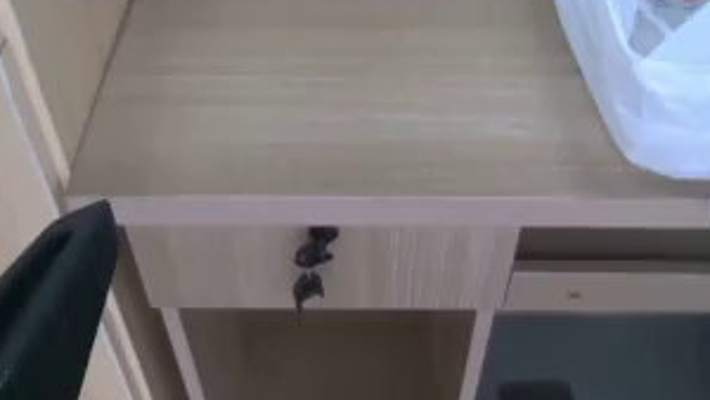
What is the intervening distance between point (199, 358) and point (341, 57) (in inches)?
12.67

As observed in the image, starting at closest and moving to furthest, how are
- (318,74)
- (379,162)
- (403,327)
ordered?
1. (379,162)
2. (318,74)
3. (403,327)

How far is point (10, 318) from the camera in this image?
0.10m

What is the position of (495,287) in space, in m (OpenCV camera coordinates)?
(0.113, 0.072, 0.628)

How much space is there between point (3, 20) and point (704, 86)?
428 millimetres

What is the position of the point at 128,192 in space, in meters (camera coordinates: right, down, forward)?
(-0.155, -0.004, 0.531)

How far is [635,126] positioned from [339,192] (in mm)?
205

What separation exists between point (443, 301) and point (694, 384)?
0.74m

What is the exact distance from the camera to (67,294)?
10.7cm

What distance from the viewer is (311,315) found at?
1.13 m

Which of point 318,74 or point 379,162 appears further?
point 318,74

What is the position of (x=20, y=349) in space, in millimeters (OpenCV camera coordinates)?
(-41, 18, 93)

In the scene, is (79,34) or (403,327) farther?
(403,327)

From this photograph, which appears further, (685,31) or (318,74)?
(318,74)

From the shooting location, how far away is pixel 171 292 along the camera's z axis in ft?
2.03

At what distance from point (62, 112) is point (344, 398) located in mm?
639

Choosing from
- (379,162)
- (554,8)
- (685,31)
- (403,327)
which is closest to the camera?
(685,31)

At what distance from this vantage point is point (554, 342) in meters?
1.23

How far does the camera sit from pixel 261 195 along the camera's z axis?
0.53 metres

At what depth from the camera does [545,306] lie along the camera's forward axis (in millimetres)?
648

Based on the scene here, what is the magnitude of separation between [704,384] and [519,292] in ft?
2.36

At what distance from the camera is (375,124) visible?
58.5cm

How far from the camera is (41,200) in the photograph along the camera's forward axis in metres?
0.53
